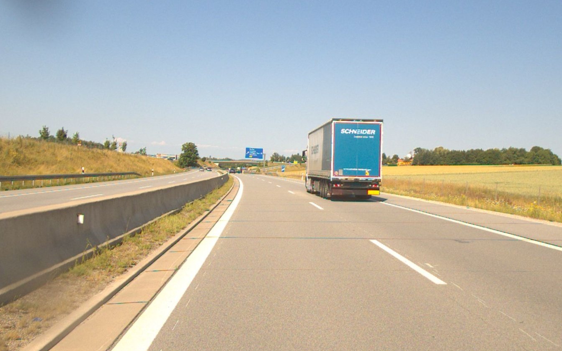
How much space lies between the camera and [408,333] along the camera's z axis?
6395mm

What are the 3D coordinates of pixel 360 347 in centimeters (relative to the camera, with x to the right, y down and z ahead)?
(69, 141, 584)

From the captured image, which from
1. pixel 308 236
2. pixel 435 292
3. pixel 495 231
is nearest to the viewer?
pixel 435 292

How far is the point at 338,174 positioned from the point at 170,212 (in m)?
13.6

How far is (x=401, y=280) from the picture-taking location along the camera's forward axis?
9444 mm

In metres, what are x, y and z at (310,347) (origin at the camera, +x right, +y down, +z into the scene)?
(0.26, 1.42, 5.87)

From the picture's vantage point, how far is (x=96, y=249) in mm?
10518

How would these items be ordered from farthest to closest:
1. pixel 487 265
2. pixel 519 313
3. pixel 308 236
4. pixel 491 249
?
pixel 308 236 → pixel 491 249 → pixel 487 265 → pixel 519 313

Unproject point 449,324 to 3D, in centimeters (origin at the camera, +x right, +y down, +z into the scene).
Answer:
(170, 143, 682)

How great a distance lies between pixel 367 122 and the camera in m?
32.6

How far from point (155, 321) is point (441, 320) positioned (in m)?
2.94

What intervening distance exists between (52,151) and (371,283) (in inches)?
2778

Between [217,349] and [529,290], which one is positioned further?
[529,290]

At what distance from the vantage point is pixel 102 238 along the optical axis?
1175 centimetres

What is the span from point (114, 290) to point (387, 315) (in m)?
3.55

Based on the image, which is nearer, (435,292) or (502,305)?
(502,305)

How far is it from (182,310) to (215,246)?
20.3ft

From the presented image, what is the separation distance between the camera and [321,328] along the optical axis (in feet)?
21.7

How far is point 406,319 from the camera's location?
22.9ft

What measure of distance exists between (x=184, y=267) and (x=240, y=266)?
2.85 ft

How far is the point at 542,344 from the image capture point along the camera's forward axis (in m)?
6.10

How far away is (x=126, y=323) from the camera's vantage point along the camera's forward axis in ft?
22.6

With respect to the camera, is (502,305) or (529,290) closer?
(502,305)
